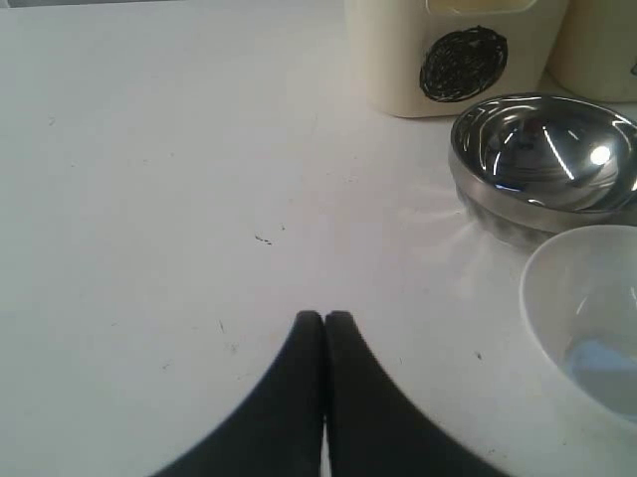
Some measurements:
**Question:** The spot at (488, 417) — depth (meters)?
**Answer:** The spot at (488, 417) sits 0.216 m from the camera.

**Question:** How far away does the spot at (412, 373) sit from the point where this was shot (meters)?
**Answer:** The range from the camera to the spot at (412, 373) is 0.232 m.

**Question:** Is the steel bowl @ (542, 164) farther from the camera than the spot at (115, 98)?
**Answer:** no

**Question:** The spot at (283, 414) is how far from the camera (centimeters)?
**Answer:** In this image, the depth of the spot at (283, 414) is roughly 7.4 cm.

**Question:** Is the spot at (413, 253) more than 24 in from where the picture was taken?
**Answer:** no

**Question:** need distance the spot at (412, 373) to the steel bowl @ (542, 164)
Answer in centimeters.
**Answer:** The direct distance between the spot at (412, 373) and the steel bowl @ (542, 164) works out to 16.5 cm.

